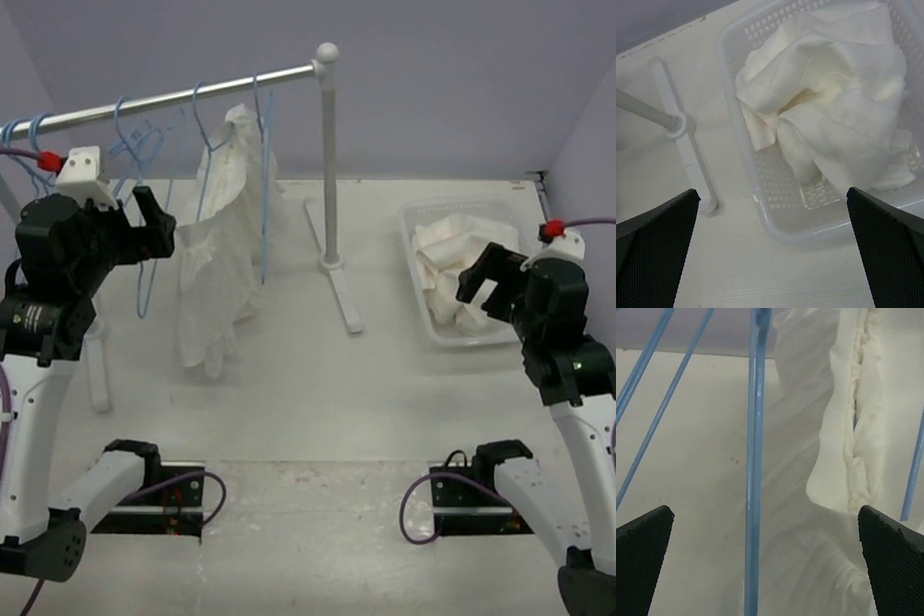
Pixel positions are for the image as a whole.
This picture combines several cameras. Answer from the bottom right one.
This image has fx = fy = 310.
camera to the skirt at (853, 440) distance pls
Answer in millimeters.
224 millimeters.

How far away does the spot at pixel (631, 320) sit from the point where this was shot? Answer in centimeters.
60.4 centimeters.

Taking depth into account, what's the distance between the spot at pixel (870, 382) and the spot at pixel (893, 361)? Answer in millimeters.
30 millimeters.

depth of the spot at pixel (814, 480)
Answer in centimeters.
19.8 centimeters.

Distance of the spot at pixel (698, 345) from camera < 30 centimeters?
No.

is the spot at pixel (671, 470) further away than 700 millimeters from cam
No.

